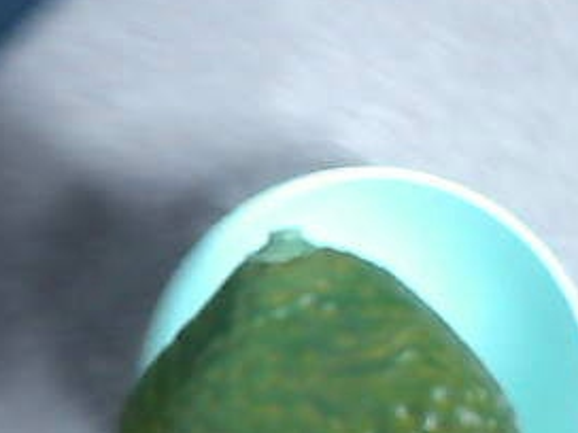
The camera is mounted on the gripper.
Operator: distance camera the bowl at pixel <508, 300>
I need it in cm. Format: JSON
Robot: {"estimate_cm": 26.9}
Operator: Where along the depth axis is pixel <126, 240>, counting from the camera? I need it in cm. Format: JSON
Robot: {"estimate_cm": 28.9}
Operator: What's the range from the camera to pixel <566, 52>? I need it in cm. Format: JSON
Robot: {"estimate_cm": 34.2}
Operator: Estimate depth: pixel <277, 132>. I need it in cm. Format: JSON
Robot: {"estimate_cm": 30.9}
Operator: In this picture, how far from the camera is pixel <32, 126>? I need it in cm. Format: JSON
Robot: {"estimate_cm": 29.2}
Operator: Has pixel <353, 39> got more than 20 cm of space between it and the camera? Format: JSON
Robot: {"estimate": true}
